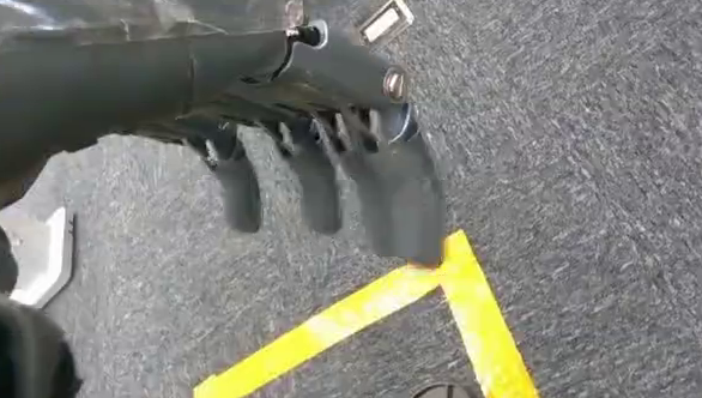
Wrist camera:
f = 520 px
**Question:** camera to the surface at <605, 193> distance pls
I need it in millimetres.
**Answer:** 490mm

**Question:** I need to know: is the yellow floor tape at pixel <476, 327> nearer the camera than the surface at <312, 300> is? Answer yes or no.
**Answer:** Yes

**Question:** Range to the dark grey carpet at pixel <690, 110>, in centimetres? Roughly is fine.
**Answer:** 47cm

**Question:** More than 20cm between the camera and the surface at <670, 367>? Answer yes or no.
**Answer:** Yes

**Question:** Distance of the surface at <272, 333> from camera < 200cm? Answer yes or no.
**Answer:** Yes

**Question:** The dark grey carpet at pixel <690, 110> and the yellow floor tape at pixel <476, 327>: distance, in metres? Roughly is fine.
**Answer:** 0.29m

